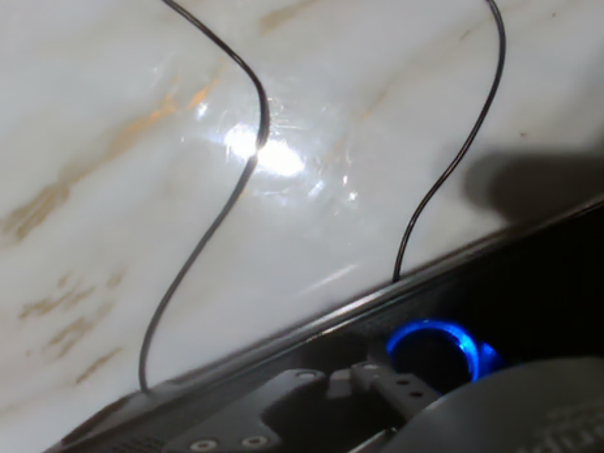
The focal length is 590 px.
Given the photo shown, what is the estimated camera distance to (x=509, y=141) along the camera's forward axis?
25.4 cm

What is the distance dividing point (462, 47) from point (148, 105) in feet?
0.460

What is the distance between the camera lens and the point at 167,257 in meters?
0.274

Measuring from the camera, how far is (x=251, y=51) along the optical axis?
0.858ft

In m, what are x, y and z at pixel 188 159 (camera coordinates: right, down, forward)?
(-0.051, -0.030, 0.269)

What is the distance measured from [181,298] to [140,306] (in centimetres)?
2.0

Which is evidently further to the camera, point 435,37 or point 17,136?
point 17,136

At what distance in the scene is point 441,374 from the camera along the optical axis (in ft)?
0.657

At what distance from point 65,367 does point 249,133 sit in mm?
139

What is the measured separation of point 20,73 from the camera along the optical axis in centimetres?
27.2

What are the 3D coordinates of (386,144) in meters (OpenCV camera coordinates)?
(0.038, -0.036, 0.259)

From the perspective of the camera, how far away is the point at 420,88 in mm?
256

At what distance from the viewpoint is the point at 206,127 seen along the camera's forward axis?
0.875ft

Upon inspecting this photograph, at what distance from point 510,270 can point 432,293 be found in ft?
0.091

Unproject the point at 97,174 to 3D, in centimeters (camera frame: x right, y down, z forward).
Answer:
(-9.2, -2.3, 27.4)

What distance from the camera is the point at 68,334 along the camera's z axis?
0.927 ft

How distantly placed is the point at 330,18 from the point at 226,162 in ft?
0.254

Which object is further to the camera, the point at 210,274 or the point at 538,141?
the point at 210,274

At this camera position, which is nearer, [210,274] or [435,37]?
[435,37]

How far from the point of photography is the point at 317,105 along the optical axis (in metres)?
0.261

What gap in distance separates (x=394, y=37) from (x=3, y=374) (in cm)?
23.7
